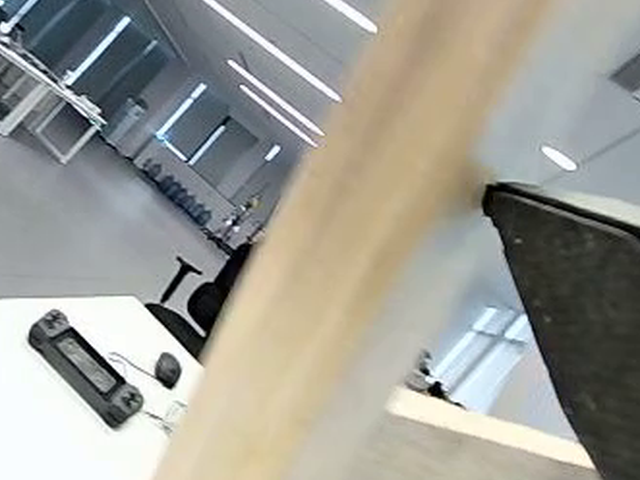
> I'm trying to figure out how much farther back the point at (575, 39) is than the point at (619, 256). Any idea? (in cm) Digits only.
2.4
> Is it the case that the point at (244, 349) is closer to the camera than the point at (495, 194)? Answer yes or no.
no
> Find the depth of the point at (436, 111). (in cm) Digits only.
10.3
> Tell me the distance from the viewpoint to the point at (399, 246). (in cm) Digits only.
10.5
